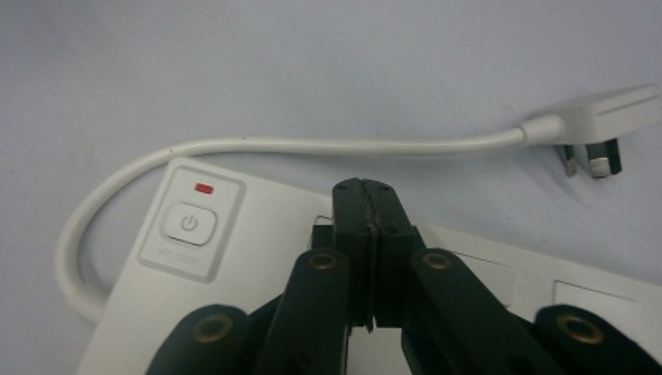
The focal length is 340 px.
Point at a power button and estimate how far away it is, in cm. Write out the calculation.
Pixel: (189, 225)
Edge pixels: (166, 216), (212, 230)
Size in pixels = √((212 − 166)² + (230 − 216)²) = 48 px
True size ≈ 1.8 cm
Distance from the camera = focal length × true size ÷ size in pixels = 340 × 1.8 ÷ 48 = 12.8 cm
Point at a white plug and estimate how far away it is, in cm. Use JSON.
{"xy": [600, 116], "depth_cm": 12.9}
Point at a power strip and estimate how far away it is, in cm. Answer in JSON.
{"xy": [224, 236], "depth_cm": 12.3}
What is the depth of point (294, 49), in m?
0.176
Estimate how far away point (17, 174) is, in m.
0.155
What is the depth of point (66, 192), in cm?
15.2
